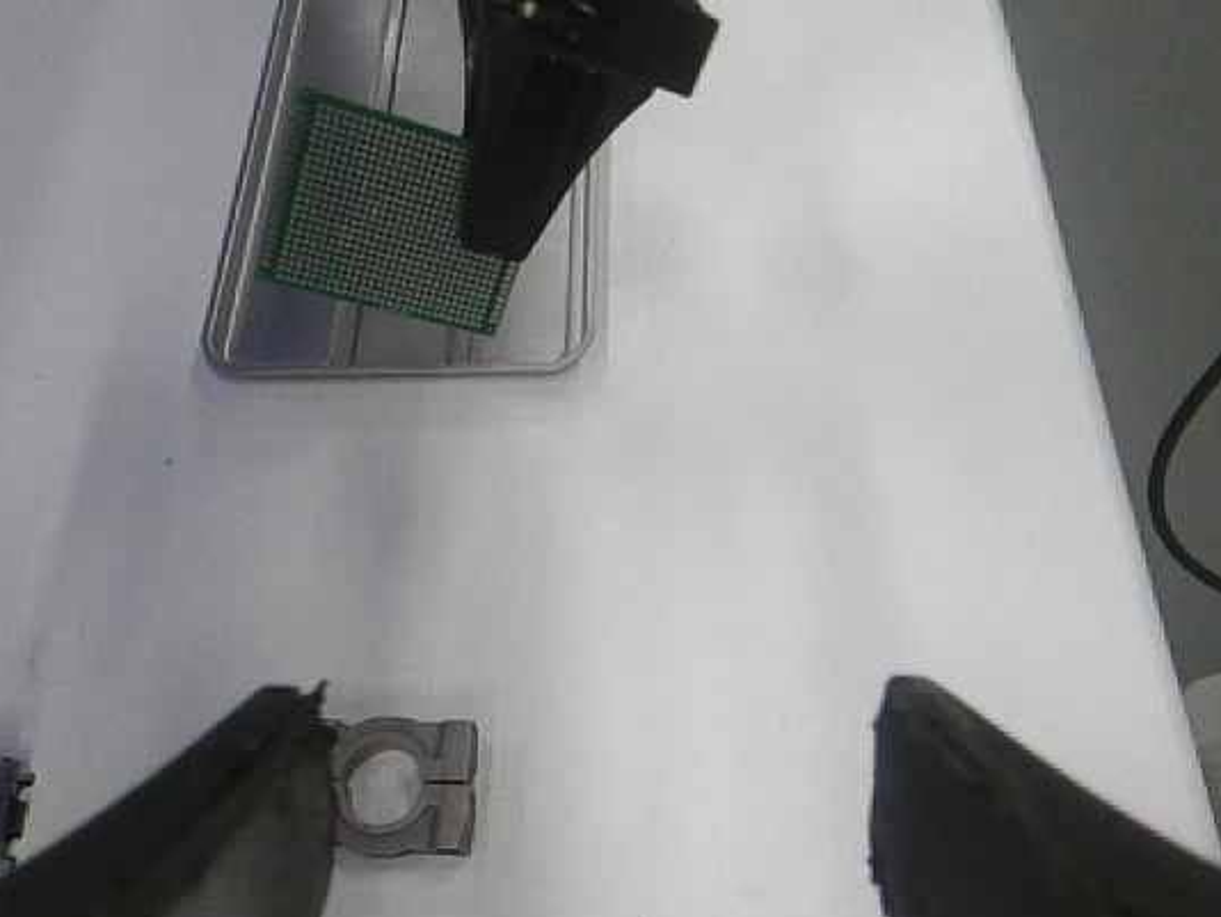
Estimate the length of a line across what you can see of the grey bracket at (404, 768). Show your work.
Real size ≈ 4.0 cm
Endpoints: (404, 719), (404, 854)
Size in pixels = 854 - 719 = 135 px
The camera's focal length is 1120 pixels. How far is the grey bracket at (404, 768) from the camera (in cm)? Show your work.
Distance from the camera = focal length * real size / size in pixels = 1120 * 4.0 / 135 = 33.2 cm
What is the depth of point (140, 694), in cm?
36.2
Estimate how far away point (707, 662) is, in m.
0.358
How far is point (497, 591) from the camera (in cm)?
37.4
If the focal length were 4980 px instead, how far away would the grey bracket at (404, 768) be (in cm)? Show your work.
Distance from the camera = focal length * real size / size in pixels = 4980 * 4.0 / 135 = 147.6 cm
